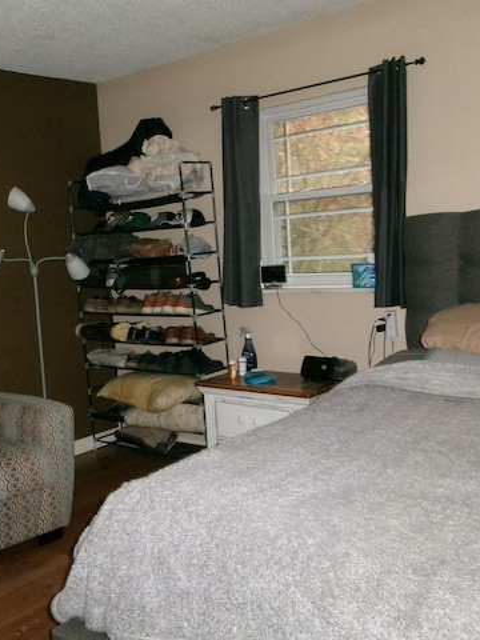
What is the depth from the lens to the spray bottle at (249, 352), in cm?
366.4
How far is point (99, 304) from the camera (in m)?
4.18
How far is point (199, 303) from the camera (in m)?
3.81
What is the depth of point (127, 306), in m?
4.04
